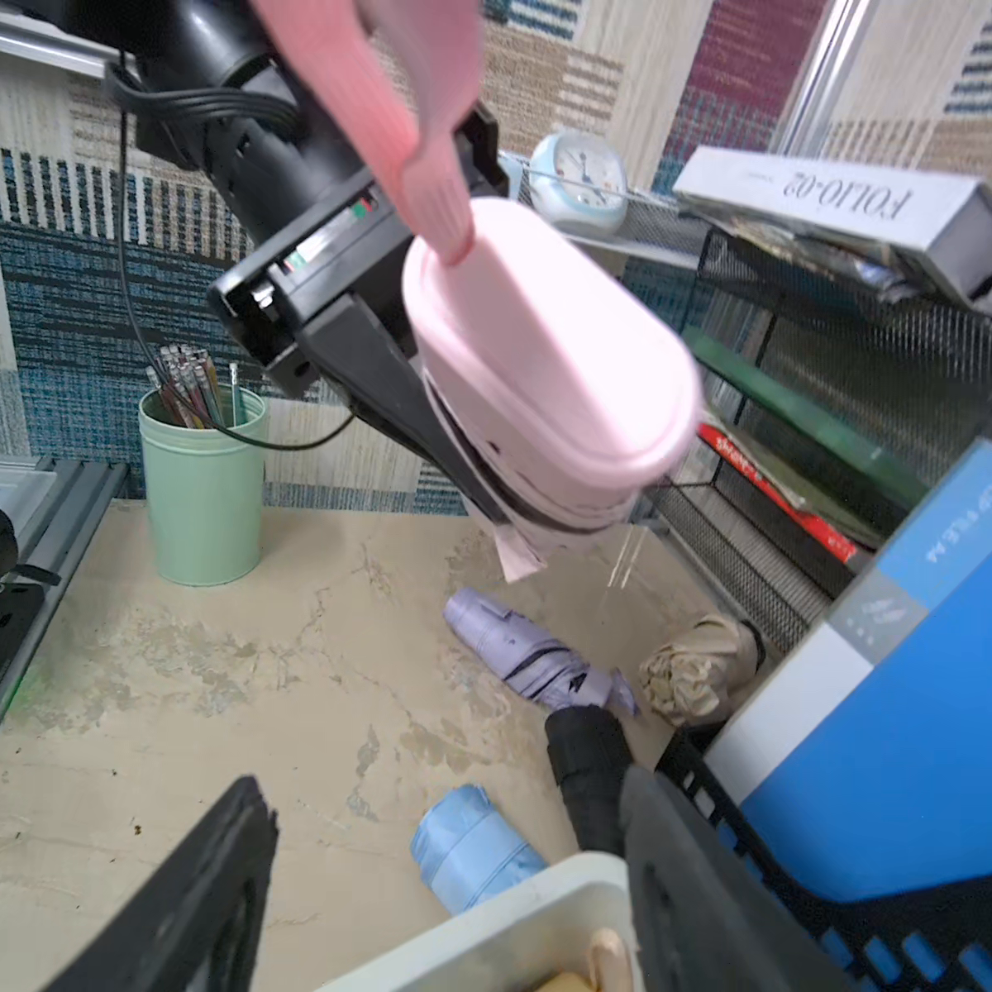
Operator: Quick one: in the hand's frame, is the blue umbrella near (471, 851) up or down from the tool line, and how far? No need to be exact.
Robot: Down 0.26 metres
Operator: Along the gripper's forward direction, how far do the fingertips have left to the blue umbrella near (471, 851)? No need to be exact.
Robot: Approx. 0.16 metres
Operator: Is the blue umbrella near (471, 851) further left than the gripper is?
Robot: Nope
